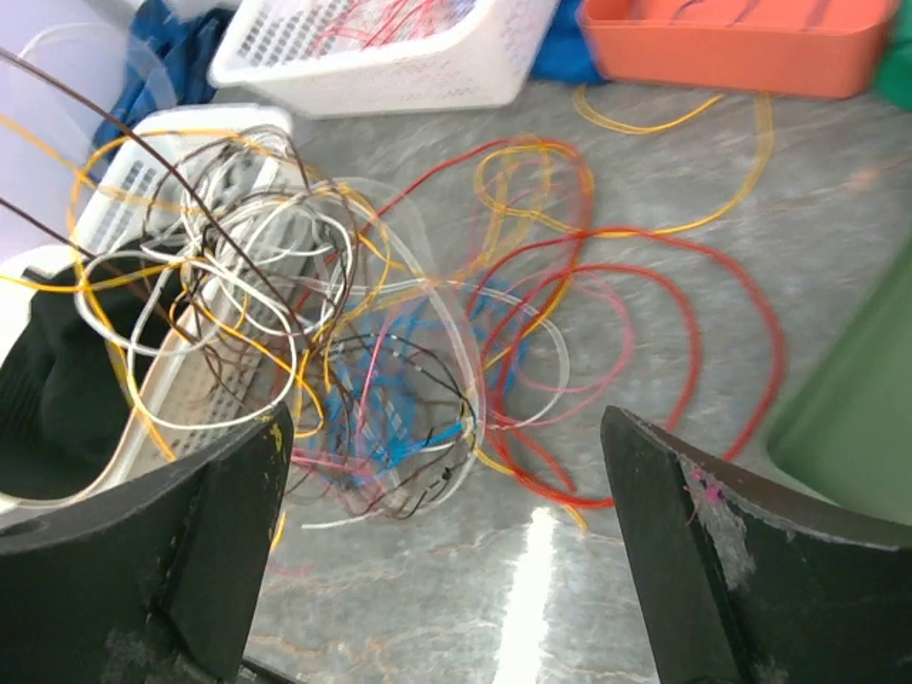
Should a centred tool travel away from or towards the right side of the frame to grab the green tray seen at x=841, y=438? towards
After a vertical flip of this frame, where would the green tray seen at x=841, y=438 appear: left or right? right
